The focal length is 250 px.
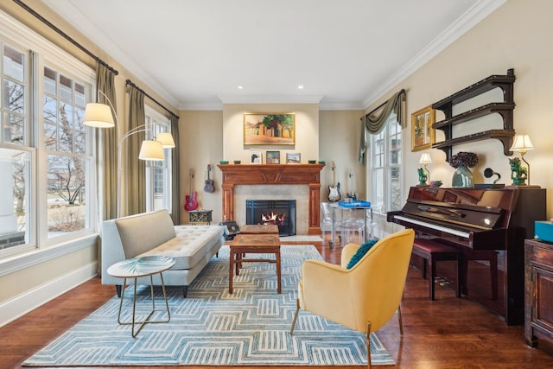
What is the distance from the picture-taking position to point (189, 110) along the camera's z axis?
20.7 feet

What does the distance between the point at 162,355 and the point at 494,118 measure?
3.64 m

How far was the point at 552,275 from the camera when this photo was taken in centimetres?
168

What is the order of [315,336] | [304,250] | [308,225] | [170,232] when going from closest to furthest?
1. [315,336]
2. [170,232]
3. [304,250]
4. [308,225]

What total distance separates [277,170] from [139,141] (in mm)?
2772

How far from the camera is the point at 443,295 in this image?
269 centimetres

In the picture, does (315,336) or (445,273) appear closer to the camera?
(315,336)

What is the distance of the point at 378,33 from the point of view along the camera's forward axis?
3285mm

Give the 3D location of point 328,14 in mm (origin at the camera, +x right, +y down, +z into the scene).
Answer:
(594, -1935, 2893)

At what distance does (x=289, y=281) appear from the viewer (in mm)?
3025

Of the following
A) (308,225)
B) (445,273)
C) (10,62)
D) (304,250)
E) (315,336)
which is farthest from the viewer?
(308,225)

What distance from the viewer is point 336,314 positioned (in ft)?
5.59

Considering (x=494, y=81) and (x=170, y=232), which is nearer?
(x=494, y=81)

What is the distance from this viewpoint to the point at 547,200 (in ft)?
7.07

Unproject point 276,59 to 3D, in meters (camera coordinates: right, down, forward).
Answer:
(0.01, -1.95, 3.96)

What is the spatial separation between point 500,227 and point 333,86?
156 inches

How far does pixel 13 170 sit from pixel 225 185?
363 cm

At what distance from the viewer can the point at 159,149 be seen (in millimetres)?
3334

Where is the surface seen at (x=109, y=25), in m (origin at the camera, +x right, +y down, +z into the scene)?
(-2.04, -1.94, 3.11)

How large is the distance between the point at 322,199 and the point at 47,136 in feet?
16.9

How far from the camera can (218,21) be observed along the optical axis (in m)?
3.02

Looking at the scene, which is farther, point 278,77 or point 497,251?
point 278,77

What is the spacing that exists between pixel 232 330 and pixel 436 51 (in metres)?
4.20
